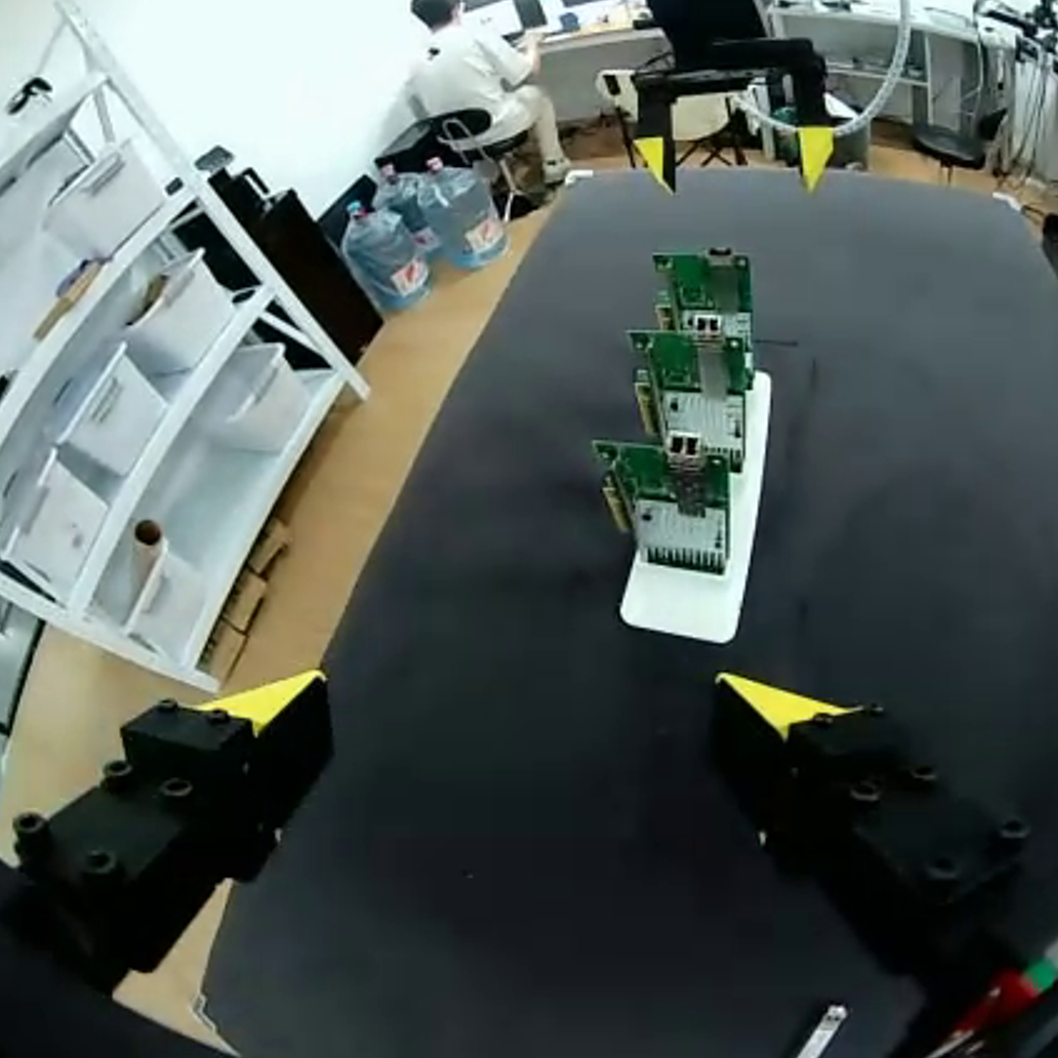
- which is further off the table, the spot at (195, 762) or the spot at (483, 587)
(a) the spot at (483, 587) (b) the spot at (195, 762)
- b
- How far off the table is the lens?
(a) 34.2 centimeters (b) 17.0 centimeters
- a
